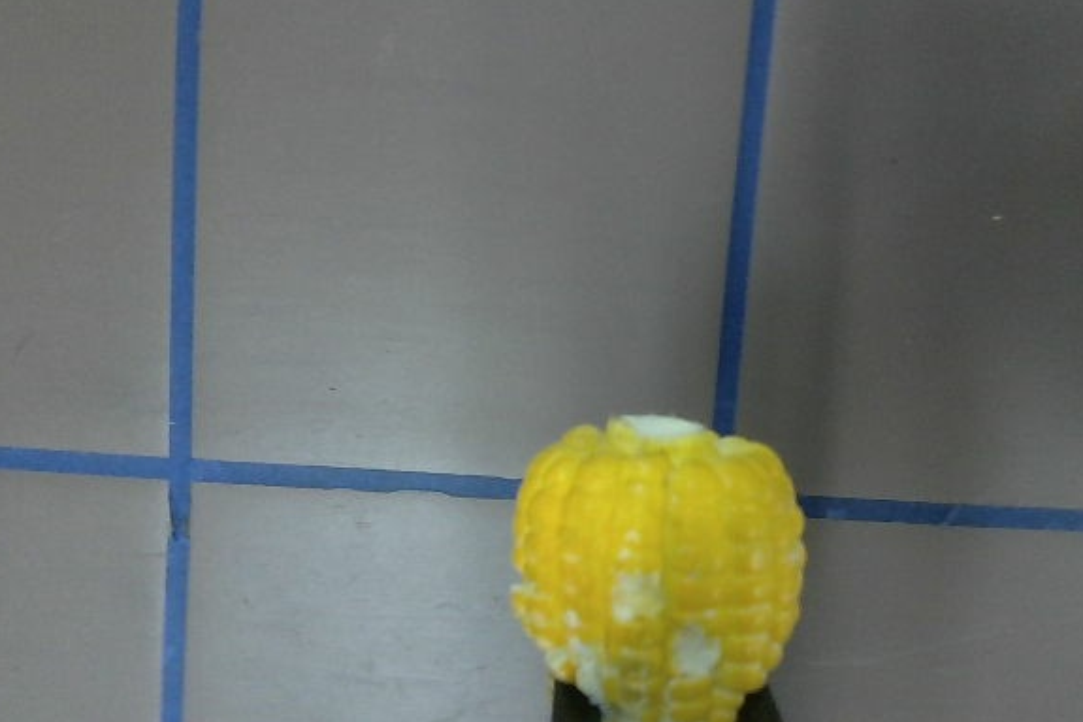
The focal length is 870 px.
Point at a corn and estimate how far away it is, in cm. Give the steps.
Position in the image: (660, 549)
Edge pixels: (528, 633), (790, 633)
Size in the image = 790 - 528 = 262 px
True size ≈ 4.0 cm
Depth = focal length · true size / size in the image = 870 · 4.0 / 262 = 13.3 cm
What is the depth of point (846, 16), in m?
0.367
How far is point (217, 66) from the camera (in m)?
0.367
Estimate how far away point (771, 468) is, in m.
0.140
